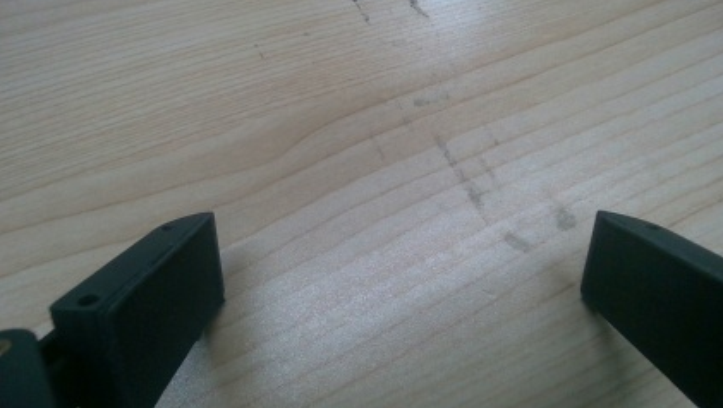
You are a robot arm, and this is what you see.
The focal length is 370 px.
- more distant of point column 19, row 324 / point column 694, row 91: point column 694, row 91
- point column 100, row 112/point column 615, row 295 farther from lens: point column 100, row 112
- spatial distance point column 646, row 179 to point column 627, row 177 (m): 0.006
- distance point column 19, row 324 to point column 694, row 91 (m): 0.223
